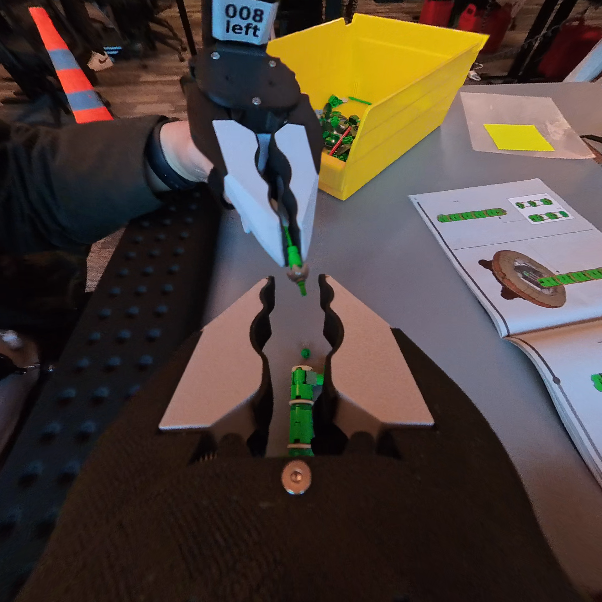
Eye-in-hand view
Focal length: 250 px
Q1. depth of the open instruction booklet at 521,260
In cm, please. Answer in JSON.
A1. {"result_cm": 25.3}

Q2. Tell me whether the tiny green stud at 305,352 is closer to the camera than the green stalk segment at 301,410. Answer in JSON.
A2. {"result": false}

Q3. Compare the yellow bin at 407,97 with the spot at 565,458: which one is closer to the camera? Answer in JSON.
A3. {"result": "spot at 565,458"}

Q4. What is the distance between the camera and the grey table at 407,260 (cm)? Answer in JSON.
A4. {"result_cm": 25.8}

Q5. how much behind the spot at 1,186 is the spot at 525,62
In cm, please. Answer in JSON.
A5. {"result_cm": 192.2}

Q6. does the spot at 420,243 sit further than 65 cm away from the lens
Answer in JSON.
A6. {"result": false}

Q7. Depth comparison between the spot at 548,427 and the spot at 233,230: which is farther? Answer in JSON.
A7. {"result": "spot at 233,230"}

